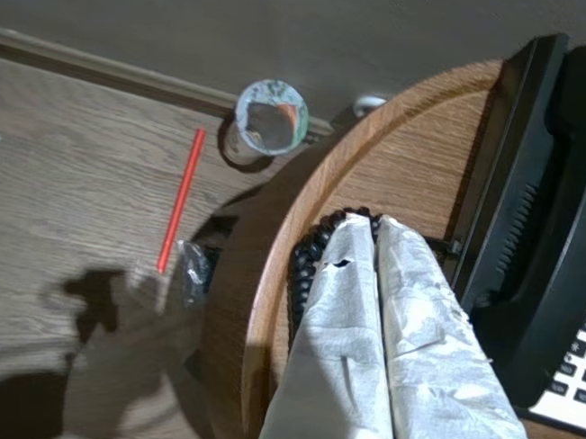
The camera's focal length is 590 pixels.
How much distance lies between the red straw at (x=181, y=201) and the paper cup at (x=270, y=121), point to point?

Roughly 22cm in a straight line.

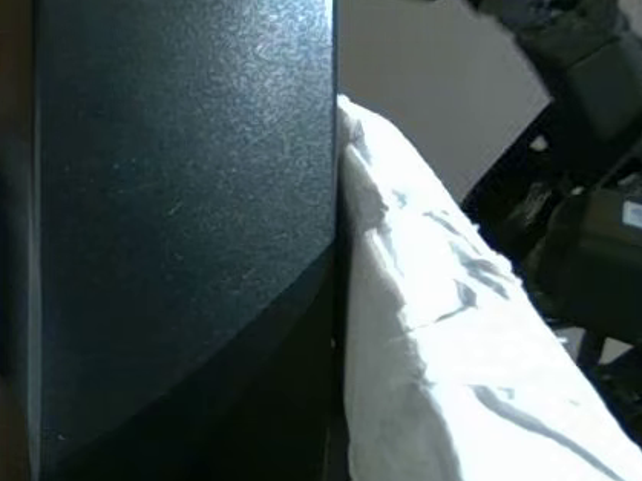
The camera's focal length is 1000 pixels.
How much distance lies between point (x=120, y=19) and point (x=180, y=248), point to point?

Roughly 2cm in a straight line.

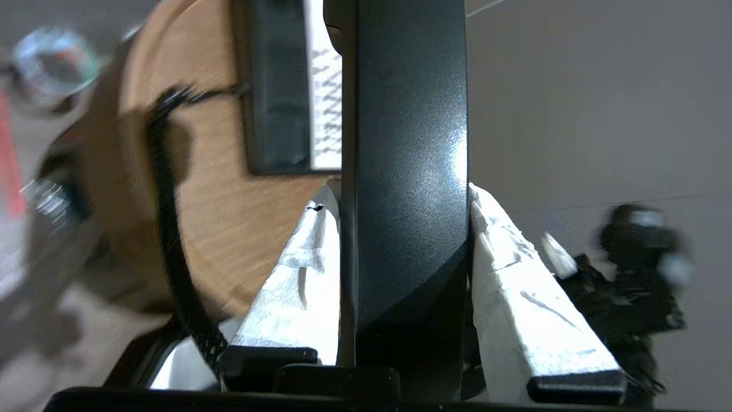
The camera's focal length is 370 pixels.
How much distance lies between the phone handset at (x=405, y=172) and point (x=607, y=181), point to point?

Roughly 88cm in a straight line.

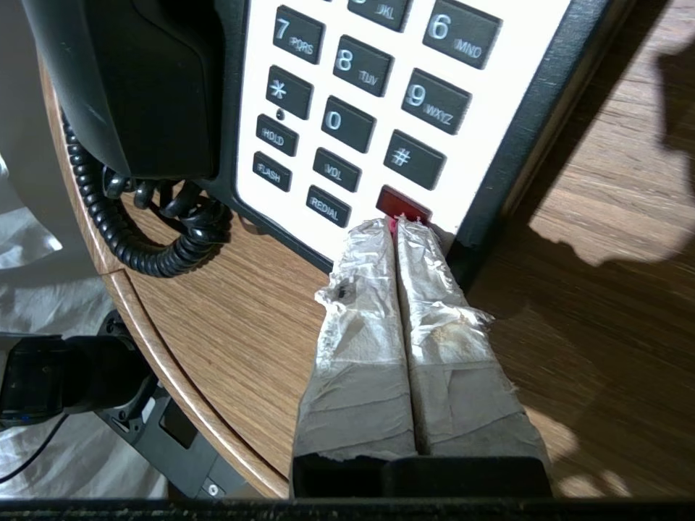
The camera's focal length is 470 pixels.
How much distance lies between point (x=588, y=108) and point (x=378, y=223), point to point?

Roughly 6cm in a straight line.

